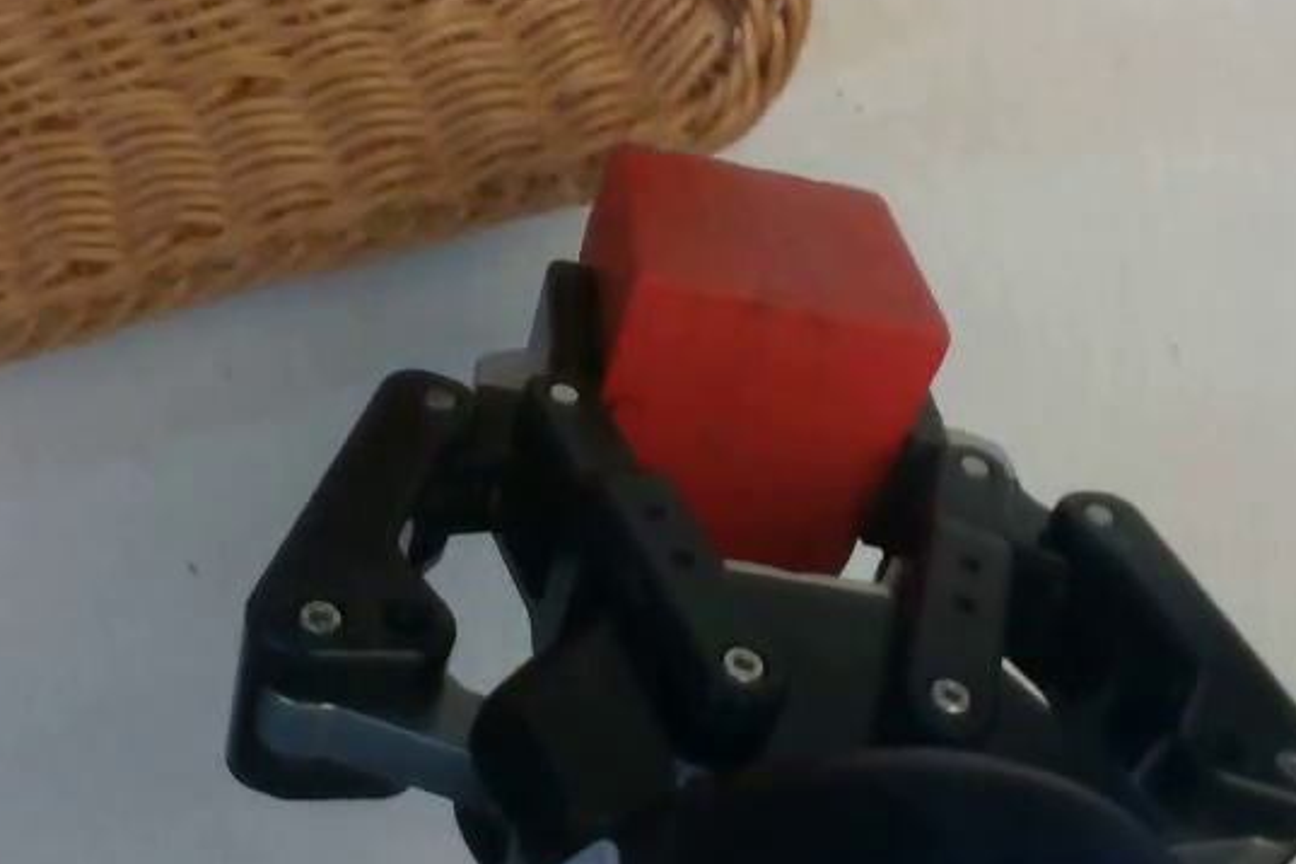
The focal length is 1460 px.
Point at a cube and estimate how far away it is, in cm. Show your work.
Location: (763, 382)
Endpoints: (609, 336), (926, 401)
Span in pixels = √((926 - 609)² + (401 - 336)²) = 324 px
Real span ≈ 4.4 cm
Depth = focal length · real span / span in pixels = 1460 · 4.4 / 324 = 19.8 cm
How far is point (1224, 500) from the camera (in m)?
0.472
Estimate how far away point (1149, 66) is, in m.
0.381
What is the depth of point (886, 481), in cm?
20.8
